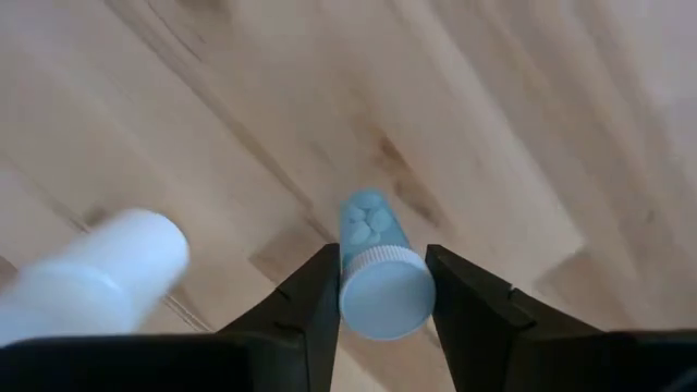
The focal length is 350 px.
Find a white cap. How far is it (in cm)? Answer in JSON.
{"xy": [381, 289], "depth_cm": 9.2}
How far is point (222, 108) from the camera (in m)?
0.15
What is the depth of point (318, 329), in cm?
6.9
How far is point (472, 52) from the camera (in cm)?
14.3
